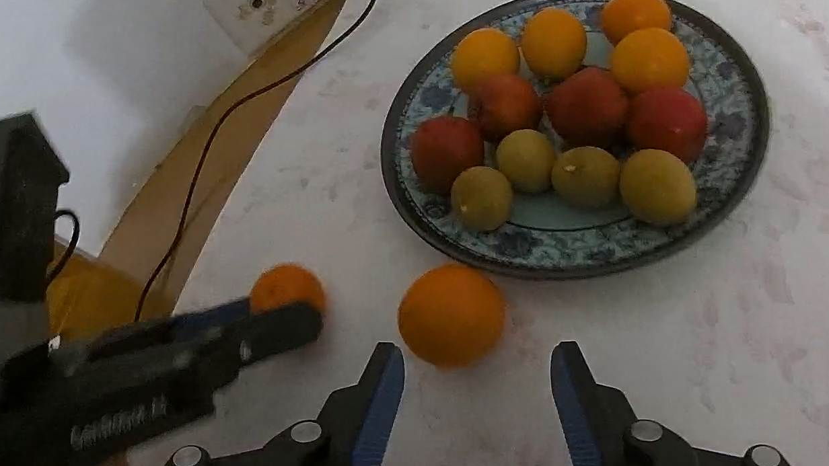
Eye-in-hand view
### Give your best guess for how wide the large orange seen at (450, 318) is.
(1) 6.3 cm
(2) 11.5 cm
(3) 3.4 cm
3

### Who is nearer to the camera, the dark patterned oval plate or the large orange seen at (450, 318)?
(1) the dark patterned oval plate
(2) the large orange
2

